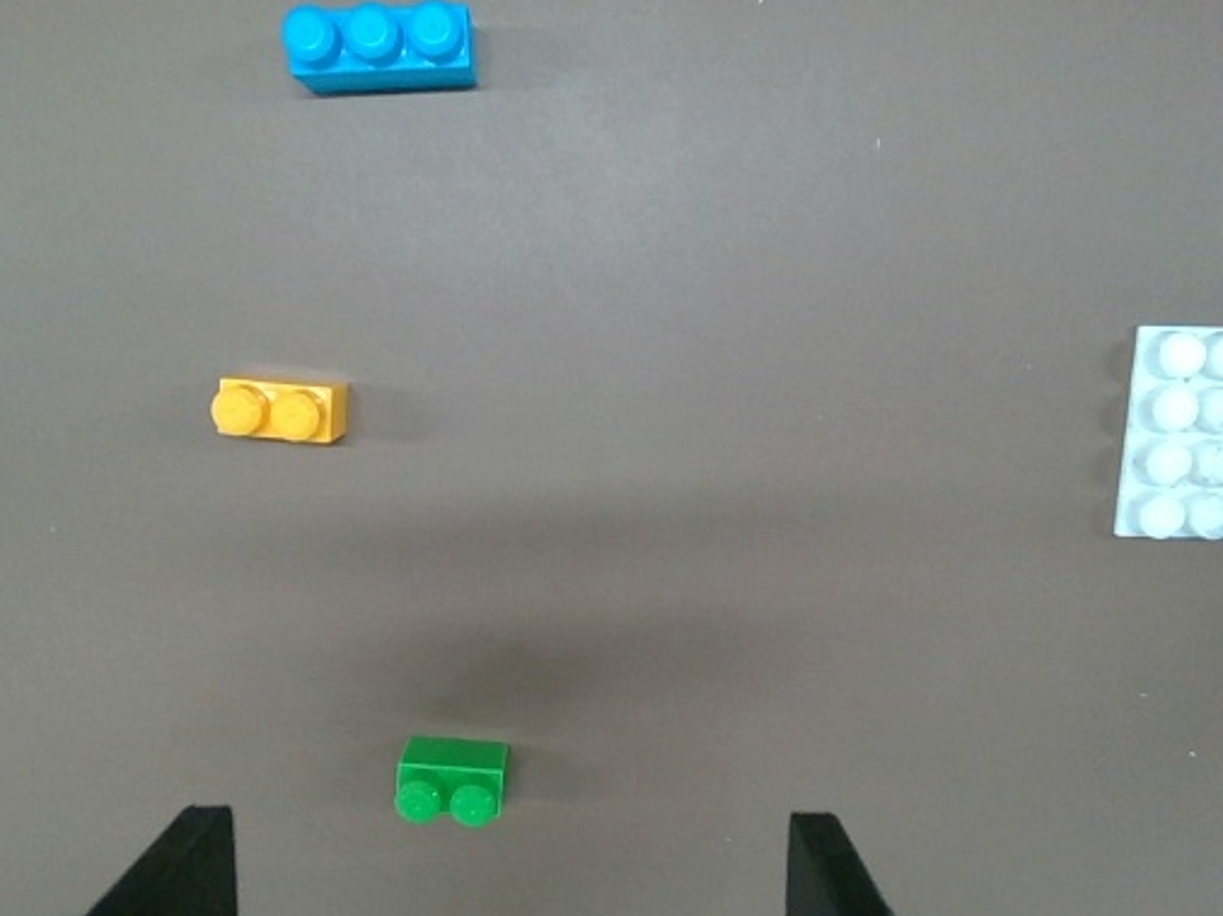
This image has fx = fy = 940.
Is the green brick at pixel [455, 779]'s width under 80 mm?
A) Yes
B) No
A) Yes
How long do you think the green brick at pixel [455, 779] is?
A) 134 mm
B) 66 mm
B) 66 mm
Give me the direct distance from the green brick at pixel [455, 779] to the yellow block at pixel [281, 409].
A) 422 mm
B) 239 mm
B) 239 mm
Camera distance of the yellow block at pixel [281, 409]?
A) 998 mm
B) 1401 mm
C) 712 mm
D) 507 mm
D) 507 mm
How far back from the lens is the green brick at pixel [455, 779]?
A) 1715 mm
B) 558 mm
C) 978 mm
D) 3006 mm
B) 558 mm
